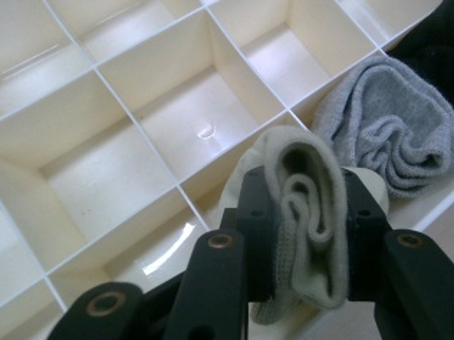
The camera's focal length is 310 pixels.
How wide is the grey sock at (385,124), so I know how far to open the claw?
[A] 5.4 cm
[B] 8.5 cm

A

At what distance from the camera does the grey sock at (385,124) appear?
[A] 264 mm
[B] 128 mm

B

